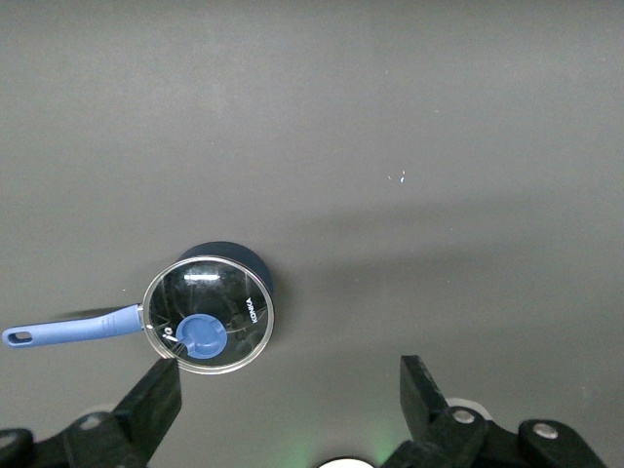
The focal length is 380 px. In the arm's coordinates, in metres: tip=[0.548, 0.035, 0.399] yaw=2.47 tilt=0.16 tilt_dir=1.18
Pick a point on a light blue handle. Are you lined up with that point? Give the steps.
Light blue handle: at (120, 322)
Going straight down, the gripper lands at: (295, 214)
Error right in the picture ≈ -0.239 m
Error up in the picture ≈ -0.127 m
Picture right, in the arm's axes = (cos(yaw), sin(yaw)) = (cos(2.47), sin(2.47)) = (-0.783, 0.622)
Picture up, in the arm's axes = (-sin(yaw), cos(yaw)) = (-0.622, -0.783)
Move = error right × picture right + error up × picture up = -0.239 × (-0.783, 0.622) + (-0.127) × (-0.622, -0.783) = (0.266, -0.049) m
New position = tip + move = (0.548, 0.035) + (0.266, -0.049) = (0.814, -0.014) m
Length of the move = √(0.266² + (-0.049)²) = 0.270 m
Lined up (within 0.02 m)? 0.270 ≥ 0.02, so no
